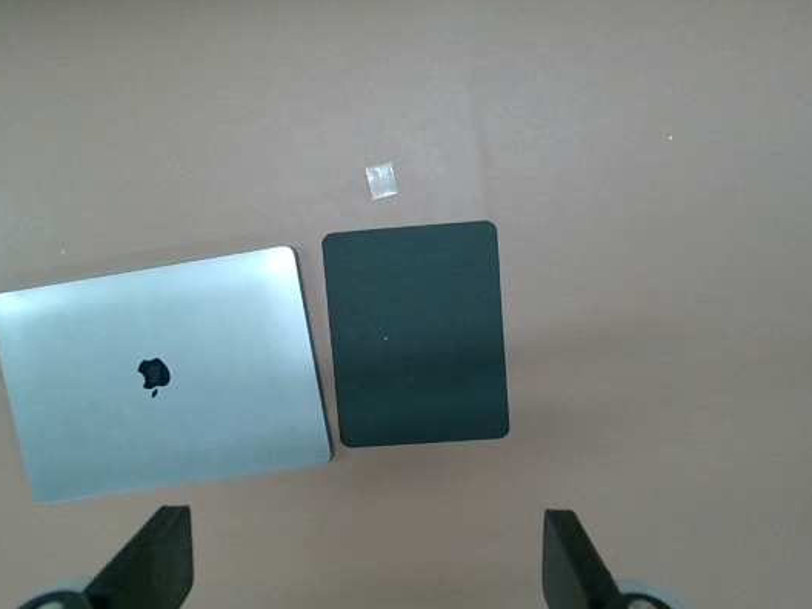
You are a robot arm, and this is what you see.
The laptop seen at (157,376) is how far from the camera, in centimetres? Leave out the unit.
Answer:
56.7
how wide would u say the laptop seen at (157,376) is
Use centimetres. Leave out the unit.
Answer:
21.0
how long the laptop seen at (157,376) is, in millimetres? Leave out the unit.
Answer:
304
